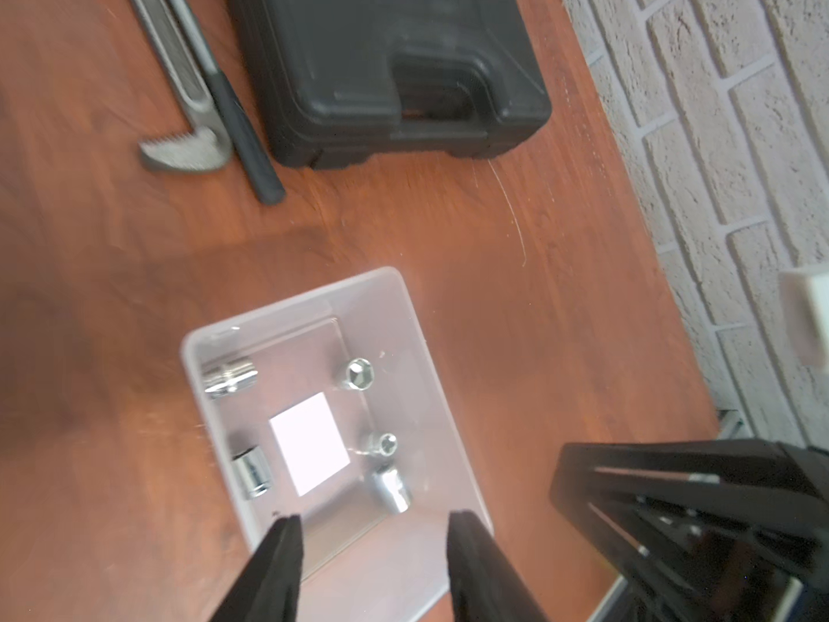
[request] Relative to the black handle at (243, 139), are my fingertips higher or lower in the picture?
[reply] lower
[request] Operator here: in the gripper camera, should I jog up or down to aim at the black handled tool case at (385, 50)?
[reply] up
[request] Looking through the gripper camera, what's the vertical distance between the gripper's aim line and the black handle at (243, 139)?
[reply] 0.064 meters up
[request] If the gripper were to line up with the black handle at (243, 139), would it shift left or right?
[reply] left
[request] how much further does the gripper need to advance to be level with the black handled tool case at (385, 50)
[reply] 0.224 meters
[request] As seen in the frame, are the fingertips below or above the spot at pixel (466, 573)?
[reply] above
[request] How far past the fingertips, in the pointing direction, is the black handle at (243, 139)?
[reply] 0.199 meters
